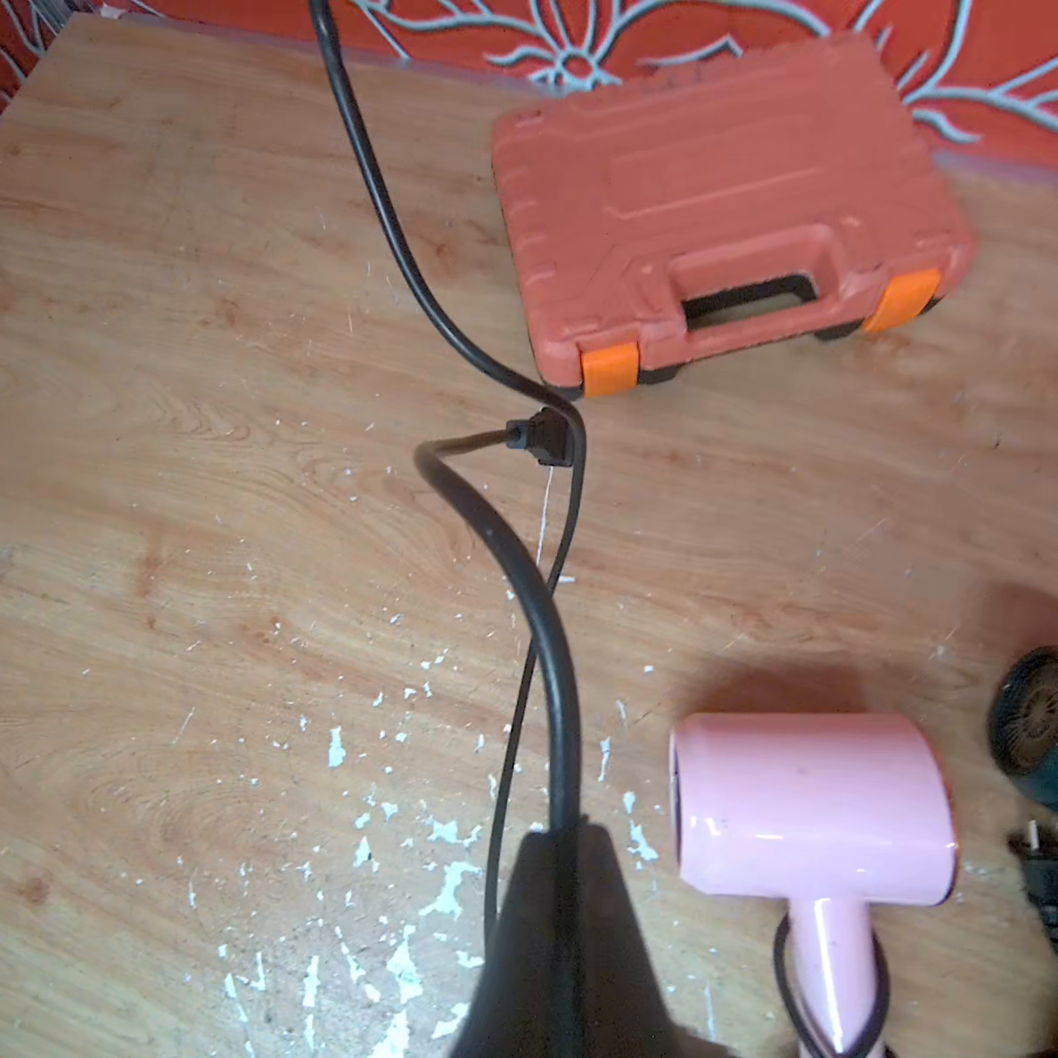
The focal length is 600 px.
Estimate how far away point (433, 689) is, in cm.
34.8
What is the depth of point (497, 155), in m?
0.400
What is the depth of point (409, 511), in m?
0.383
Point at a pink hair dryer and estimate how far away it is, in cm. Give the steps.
Pixel: (814, 818)
Edge pixels: (703, 891), (948, 891)
Span in pixels = 948 - 703 = 245 px
Real span ≈ 10.0 cm
Depth = focal length · real span / span in pixels = 600 · 10.0 / 245 = 24.5 cm
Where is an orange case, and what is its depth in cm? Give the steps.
Pixel: (713, 180)
Edge pixels: (514, 259), (931, 163)
Span in pixels = √((931 - 514)² + (259 - 163)²) = 428 px
Real span ≈ 26.4 cm
Depth = focal length · real span / span in pixels = 600 · 26.4 / 428 = 37.0 cm
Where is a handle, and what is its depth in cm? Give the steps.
Pixel: (832, 938)
Edge pixels: (797, 980), (876, 972)
Span in pixels = √((876 - 797)² + (980 - 972)²) = 79 px
Real span ≈ 3.3 cm
Depth = focal length · real span / span in pixels = 600 · 3.3 / 79 = 25.1 cm
